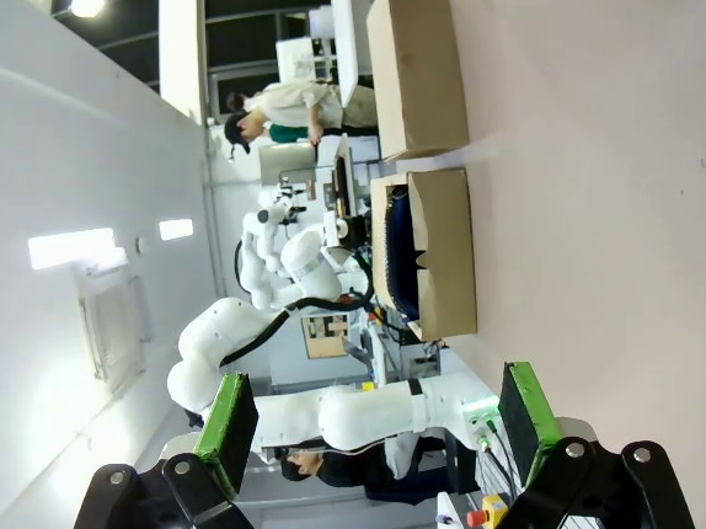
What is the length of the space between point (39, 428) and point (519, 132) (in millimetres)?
2453

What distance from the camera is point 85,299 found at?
2467mm

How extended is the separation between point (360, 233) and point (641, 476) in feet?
3.13

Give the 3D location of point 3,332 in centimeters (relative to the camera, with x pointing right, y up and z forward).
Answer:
(-163.9, -32.1, 163.6)

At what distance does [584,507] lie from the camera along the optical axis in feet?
0.28

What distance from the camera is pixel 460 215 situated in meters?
0.60

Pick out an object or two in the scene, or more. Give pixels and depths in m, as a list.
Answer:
- box [442,250]: 0.607 m

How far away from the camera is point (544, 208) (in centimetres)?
40.3

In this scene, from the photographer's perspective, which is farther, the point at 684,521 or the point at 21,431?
the point at 21,431

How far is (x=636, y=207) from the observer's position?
0.27 meters

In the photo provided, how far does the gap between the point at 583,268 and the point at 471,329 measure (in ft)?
0.99

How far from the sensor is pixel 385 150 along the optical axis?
687mm

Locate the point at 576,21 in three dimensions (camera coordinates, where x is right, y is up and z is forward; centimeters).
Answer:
(17.6, 19.1, 28.7)

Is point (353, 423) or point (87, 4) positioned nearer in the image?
point (353, 423)

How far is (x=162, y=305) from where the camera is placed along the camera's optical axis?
12.680 feet

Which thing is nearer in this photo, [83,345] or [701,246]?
[701,246]

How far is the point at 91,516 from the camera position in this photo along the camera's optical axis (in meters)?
0.07

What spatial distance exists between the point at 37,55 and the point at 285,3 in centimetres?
403.4
